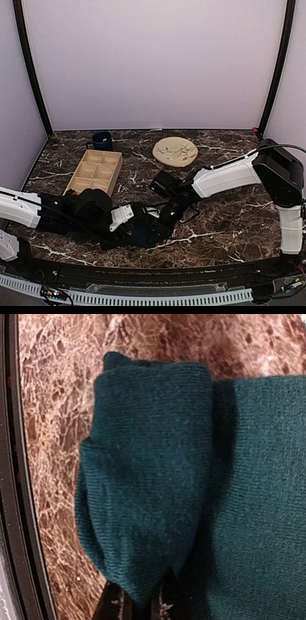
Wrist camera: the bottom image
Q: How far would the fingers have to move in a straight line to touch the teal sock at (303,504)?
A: 4.8 centimeters
